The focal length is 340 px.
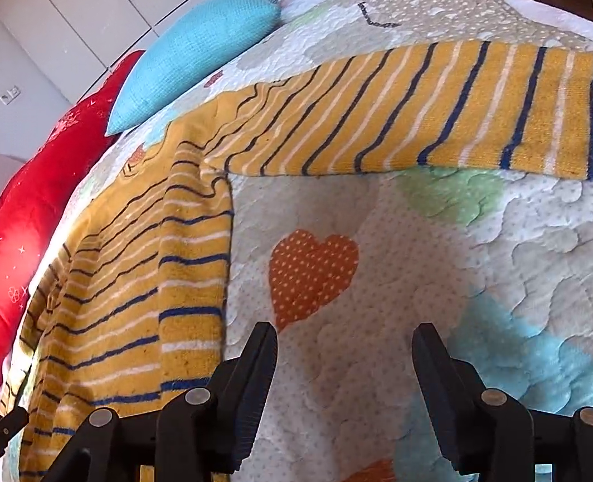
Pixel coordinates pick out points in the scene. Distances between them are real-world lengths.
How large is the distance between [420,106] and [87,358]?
0.34m

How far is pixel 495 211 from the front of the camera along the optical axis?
134 millimetres

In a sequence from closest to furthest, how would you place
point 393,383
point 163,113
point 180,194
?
point 393,383 < point 180,194 < point 163,113

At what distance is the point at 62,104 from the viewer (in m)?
1.93

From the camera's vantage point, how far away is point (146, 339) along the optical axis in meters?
0.22

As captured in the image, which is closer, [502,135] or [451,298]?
[451,298]

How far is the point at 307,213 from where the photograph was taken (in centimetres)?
20.4

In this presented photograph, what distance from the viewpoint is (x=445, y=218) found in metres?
0.15

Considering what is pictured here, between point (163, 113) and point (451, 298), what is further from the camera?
point (163, 113)

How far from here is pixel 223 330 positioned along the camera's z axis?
0.618 ft

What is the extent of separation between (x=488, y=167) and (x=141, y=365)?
0.779ft

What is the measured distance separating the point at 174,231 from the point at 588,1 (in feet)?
6.55

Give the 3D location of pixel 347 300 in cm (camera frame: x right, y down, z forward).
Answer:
(2.3, 2.7, 15.3)

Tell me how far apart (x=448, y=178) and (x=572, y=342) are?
0.328ft

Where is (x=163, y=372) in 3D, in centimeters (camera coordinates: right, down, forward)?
(-7.4, 7.0, 16.7)

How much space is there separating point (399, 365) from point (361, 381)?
17 mm

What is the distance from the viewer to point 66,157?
737 mm

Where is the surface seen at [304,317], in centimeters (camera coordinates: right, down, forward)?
(0.3, 3.7, 16.3)

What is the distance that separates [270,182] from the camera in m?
0.25

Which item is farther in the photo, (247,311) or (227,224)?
(227,224)

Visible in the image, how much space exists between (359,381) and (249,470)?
0.07 meters

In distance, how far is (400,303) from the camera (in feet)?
0.45

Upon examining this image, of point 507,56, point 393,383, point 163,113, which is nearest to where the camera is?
point 393,383
